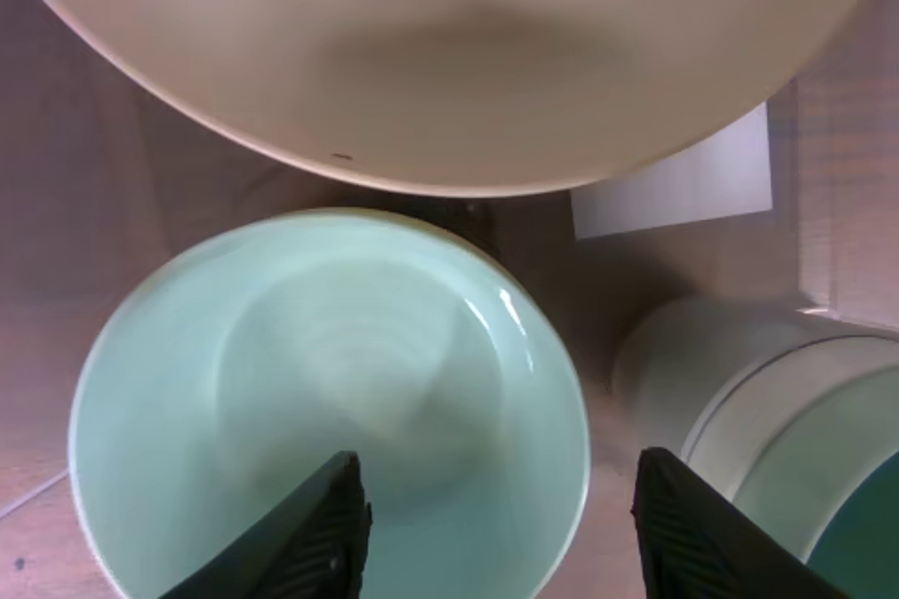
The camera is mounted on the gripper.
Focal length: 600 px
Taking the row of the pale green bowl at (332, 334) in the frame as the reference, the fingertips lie below it.
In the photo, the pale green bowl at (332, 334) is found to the left of the gripper.
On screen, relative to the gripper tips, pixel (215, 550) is lower.
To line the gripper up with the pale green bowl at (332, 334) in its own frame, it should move 5.8 centimeters to the left and 3.4 centimeters down.
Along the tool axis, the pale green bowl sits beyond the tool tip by 9.8 centimeters.
